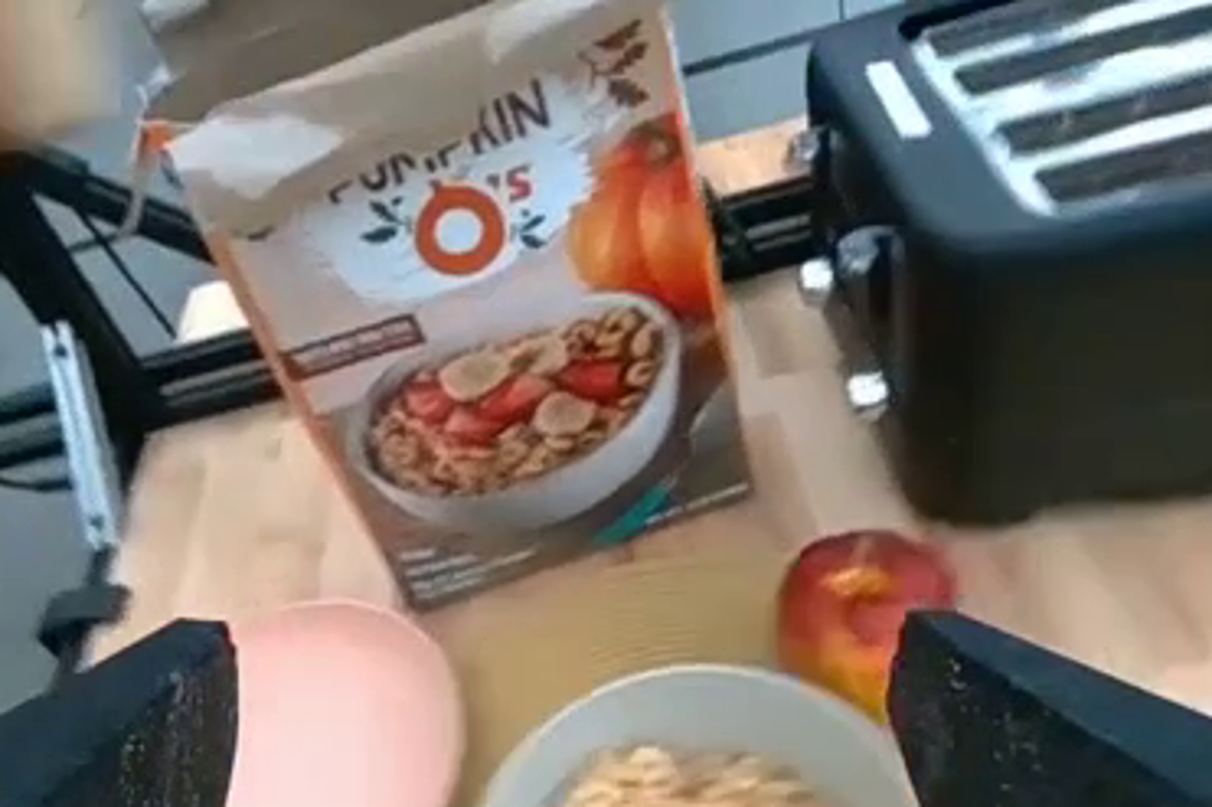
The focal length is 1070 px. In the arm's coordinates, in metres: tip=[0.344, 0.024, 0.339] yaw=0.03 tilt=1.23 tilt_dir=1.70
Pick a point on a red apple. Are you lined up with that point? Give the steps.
Red apple: pixel (864, 612)
Going straight down, the gripper lands: below the image
Offset right in the image ~ 0.071 m
Offset up in the image ~ 0.200 m
Image right, in the arm's axes = (cos(yaw), sin(yaw)) = (cos(0.03), sin(0.03)) = (1.000, 0.030)
Image up, in the arm's axes = (-sin(yaw), cos(yaw)) = (-0.030, 1.000)
Move = offset right * image right + offset up * image up = 0.071 * (1.000, 0.030) + 0.200 * (-0.030, 1.000) = (0.065, 0.202) m
Target = tip + move = (0.344, 0.024) + (0.065, 0.202) = (0.409, 0.226) m
Length of the move = sqrt(0.065**2 + 0.202**2) = 0.212 m
Lined up (within 0.02 m)? 0.212 >= 0.02, so no
